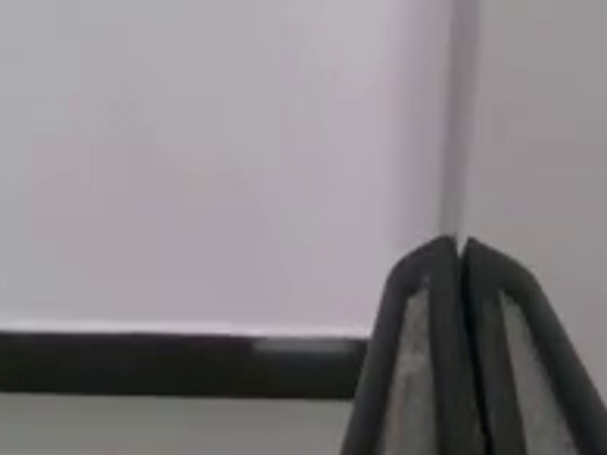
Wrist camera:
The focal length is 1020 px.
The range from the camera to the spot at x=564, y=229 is 45.5 cm.
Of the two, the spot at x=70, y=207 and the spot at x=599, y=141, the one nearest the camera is the spot at x=599, y=141.
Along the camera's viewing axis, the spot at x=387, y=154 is 67.2 cm out.
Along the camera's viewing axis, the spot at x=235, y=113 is 66.3 cm out.
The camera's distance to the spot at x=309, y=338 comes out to 73.9 cm.
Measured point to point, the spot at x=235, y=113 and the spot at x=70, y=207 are 13.3 cm apart.
